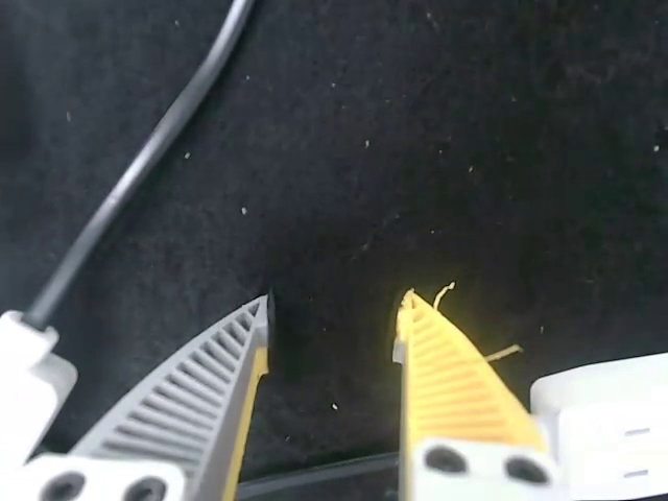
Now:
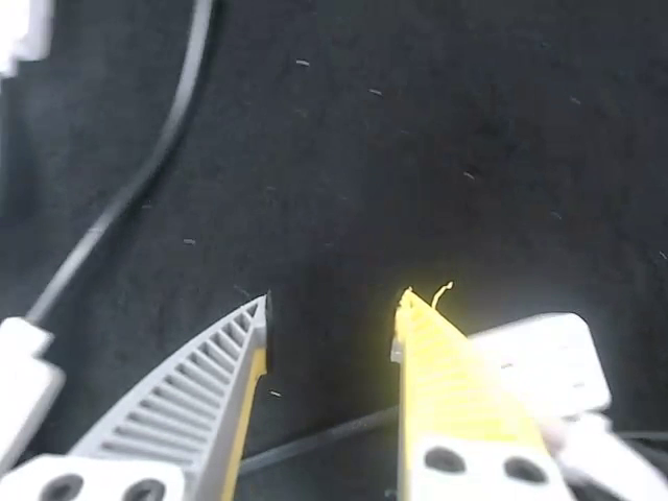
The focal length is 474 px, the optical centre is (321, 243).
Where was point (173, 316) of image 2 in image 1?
[215, 310]
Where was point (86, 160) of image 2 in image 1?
[93, 71]
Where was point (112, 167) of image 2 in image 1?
[132, 87]
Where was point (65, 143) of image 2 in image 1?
[60, 40]
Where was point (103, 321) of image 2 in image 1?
[125, 308]
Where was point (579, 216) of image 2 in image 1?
out of view
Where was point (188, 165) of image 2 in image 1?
[244, 93]
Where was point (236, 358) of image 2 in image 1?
on the gripper
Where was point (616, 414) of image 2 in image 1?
out of view
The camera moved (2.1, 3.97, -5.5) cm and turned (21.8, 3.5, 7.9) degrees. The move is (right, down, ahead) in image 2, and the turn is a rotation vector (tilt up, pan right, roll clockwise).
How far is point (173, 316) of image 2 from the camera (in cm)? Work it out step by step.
Match in image 1: (215, 310)
Lens distortion: small
With the camera's turn undone = (215, 310) rotated by (-21.8, -3.5, -7.9) degrees = (191, 537)
Parallax in y = 537 - 316 = 221 px
Pixels from centre = 537 - 243 = 294 px
Depth = (focal length · move down - pixels from centre · move ahead) / parallax = (474 · 3.97 - 294 · (-5.5)) / 221 = (1881.78 - (-1617)) / 221 = 3498.78 / 221 = 15.8 cm
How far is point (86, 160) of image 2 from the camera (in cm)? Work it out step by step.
Match in image 1: (93, 71)
Lens distortion: small
With the camera's turn undone = (93, 71) rotated by (-21.8, -3.5, -7.9) degrees = (59, 289)
Parallax in y = 289 - 160 = 129 px
Pixels from centre = 289 - 243 = 46 px
Depth = (focal length · move down - pixels from centre · move ahead) / parallax = (474 · 3.97 - 46 · (-5.5)) / 129 = (1881.78 - (-253)) / 129 = 2134.78 / 129 = 16.5 cm
